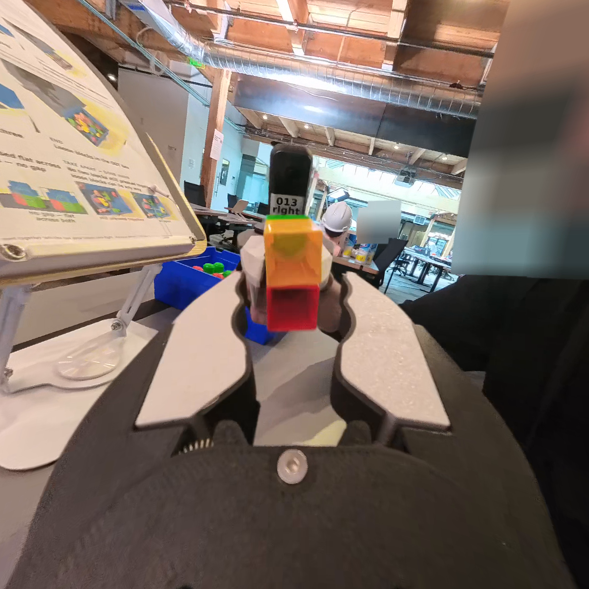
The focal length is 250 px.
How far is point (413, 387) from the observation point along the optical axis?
68mm

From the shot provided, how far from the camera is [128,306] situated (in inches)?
14.31

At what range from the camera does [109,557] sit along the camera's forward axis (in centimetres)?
3.8

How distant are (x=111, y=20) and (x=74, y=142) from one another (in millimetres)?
6150

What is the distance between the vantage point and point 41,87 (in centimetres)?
25.7

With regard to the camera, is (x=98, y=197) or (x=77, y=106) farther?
(x=77, y=106)

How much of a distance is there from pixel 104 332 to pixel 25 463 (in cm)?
20.4

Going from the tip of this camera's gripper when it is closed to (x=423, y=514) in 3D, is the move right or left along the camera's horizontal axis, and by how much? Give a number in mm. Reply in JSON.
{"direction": "right", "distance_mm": 23}

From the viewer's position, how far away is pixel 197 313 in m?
0.10

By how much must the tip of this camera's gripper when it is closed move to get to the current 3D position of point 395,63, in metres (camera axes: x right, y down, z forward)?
(1.348, -3.073, 3.153)

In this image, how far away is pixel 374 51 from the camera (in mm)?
3302

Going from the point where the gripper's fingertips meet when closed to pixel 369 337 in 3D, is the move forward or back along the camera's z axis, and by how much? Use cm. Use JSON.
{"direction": "back", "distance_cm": 5.8}

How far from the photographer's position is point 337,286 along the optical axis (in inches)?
14.69

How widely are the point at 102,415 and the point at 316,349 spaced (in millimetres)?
463

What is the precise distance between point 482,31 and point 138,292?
177.76 inches

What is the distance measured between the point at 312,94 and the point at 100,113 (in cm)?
464.5

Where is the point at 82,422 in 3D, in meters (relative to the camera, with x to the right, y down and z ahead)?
(-0.051, 0.031, 0.060)

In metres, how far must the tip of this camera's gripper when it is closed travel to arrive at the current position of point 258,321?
0.16

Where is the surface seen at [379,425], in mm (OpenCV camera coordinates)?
(22, 34, 64)

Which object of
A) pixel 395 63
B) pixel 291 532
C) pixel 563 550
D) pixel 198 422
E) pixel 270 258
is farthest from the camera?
pixel 395 63

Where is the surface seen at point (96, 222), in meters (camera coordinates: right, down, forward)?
(-0.196, -0.071, 0.244)

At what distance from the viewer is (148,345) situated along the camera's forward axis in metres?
0.08

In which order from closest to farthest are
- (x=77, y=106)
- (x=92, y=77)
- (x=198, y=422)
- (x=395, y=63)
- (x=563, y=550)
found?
1. (x=198, y=422)
2. (x=563, y=550)
3. (x=77, y=106)
4. (x=92, y=77)
5. (x=395, y=63)

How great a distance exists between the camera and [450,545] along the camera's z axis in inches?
1.57

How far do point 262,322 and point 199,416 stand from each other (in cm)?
22.6

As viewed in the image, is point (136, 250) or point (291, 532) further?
point (136, 250)
